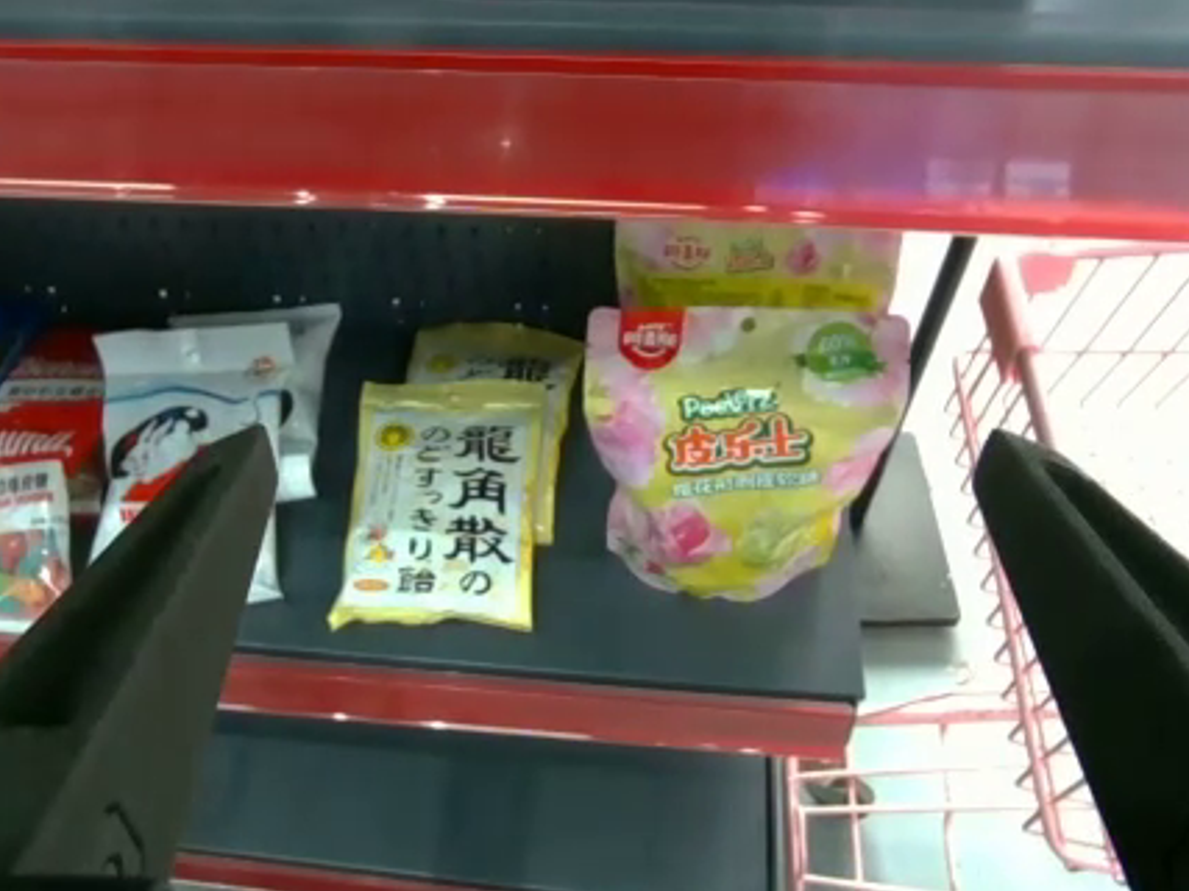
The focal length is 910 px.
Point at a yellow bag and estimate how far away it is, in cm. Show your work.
Location: (438, 547)
Opposite edges: (350, 500), (531, 511)
Apparent size = √((531 − 350)² + (511 − 500)²) = 181 px
Physical size ≈ 12.4 cm
Depth = focal length × physical size ÷ apparent size = 910 × 12.4 ÷ 181 = 62.3 cm
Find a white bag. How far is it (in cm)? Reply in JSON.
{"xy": [193, 380], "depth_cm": 65.3}
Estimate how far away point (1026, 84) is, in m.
0.223
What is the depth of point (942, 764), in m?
0.973
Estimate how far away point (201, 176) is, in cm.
24.9
